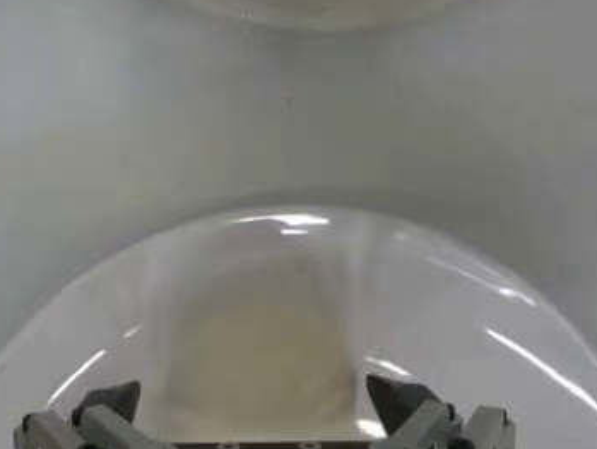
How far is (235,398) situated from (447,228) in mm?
122

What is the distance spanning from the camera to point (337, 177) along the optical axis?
0.263m

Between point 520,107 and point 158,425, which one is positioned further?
point 520,107

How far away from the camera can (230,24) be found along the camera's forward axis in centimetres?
26.4

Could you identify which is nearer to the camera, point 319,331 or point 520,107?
point 319,331

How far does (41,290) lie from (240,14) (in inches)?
6.08

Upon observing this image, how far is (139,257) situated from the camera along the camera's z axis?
0.219 meters

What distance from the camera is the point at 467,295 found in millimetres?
246

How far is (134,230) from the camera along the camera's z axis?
0.246 m

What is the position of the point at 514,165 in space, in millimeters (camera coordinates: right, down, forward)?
(99, -27, 277)

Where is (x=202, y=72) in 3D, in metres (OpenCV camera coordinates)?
(-0.045, -0.069, 0.259)

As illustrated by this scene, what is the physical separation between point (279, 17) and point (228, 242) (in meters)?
0.111

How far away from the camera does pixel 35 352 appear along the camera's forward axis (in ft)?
0.691

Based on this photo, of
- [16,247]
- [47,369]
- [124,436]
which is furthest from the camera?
[16,247]

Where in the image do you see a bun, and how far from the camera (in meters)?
[252, 338], 0.237 meters

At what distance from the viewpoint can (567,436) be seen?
0.825 feet

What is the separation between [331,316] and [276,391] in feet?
0.131

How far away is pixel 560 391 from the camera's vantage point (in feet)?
0.822
